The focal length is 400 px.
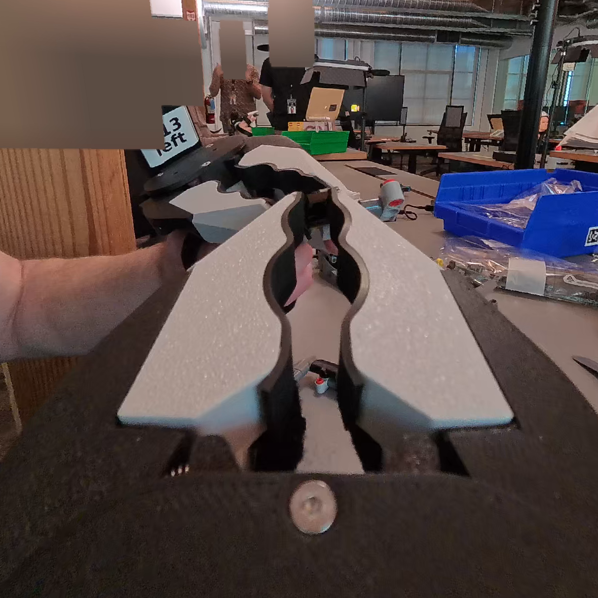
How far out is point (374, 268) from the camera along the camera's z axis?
0.095m

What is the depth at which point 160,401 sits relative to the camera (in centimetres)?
7.1

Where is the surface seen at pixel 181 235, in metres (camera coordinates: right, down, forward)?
(-0.083, -0.048, 0.284)

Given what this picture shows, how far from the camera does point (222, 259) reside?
98 mm

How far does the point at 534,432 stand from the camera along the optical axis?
65 millimetres

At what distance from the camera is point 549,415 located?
6.7 cm

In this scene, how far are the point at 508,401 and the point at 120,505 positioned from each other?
2.33 inches

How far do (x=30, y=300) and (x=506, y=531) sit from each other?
1.431 feet

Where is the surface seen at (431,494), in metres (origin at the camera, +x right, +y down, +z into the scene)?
(0.017, 0.024, 0.055)

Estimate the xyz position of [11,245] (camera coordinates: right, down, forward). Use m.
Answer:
(-0.417, -0.085, 0.593)

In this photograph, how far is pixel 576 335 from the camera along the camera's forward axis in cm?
38.7

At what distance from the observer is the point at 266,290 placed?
8.9 cm

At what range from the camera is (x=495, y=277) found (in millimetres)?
476

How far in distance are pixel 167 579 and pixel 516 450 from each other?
4.9cm

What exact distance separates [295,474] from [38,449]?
39 mm

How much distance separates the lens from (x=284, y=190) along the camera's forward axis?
200mm
